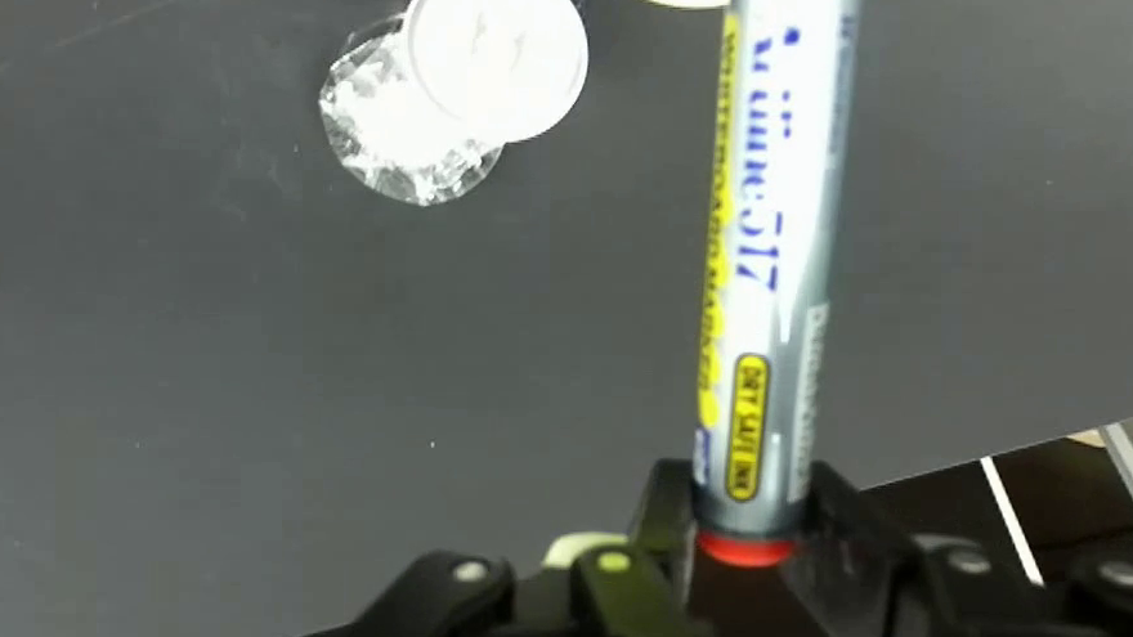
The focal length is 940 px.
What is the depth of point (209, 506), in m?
0.572
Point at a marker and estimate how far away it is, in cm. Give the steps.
Location: (777, 227)
Edge pixels: (708, 247), (829, 259)
Span in the image = √((829 − 708)² + (259 − 247)²) = 122 px
Actual span ≈ 1.8 cm
Depth = focal length × actual span ÷ span in the image = 940 × 1.8 ÷ 122 = 13.9 cm
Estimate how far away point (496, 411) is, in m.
0.507
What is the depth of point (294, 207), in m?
0.426
